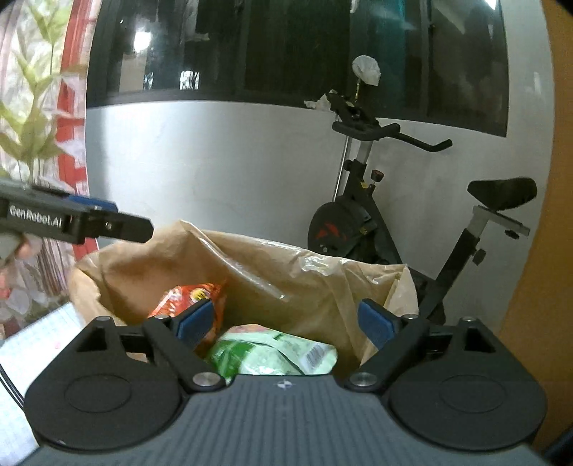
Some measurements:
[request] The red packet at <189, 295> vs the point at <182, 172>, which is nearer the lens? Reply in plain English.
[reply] Closer: the red packet at <189, 295>
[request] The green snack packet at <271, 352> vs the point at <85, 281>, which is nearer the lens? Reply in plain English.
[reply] Closer: the point at <85, 281>
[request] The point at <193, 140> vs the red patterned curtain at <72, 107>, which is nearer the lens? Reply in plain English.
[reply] Closer: the red patterned curtain at <72, 107>
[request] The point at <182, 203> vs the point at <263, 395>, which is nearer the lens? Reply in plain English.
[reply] Closer: the point at <263, 395>
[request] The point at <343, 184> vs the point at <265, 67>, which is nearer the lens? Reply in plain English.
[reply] Closer: the point at <265, 67>
